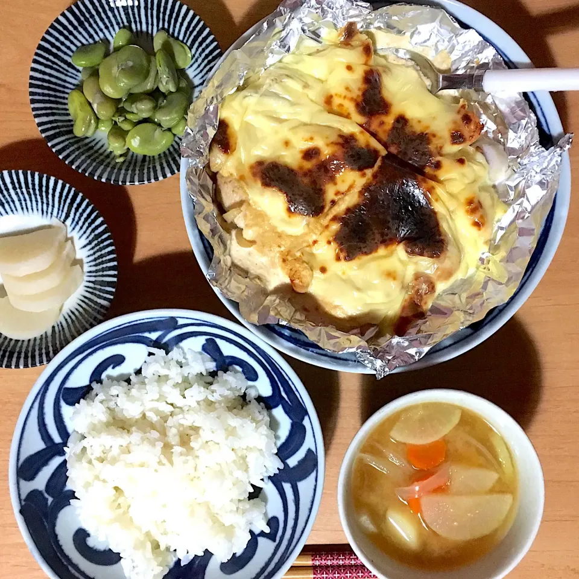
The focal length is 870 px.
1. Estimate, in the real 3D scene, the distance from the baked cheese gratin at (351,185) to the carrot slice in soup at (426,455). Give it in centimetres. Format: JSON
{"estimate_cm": 16.1}
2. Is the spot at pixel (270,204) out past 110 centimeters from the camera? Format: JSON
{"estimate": false}
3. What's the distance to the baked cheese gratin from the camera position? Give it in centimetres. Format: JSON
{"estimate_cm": 45.4}
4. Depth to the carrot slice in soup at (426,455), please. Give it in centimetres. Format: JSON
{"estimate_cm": 49.6}
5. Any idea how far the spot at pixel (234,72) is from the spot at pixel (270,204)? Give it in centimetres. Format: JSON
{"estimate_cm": 7.4}
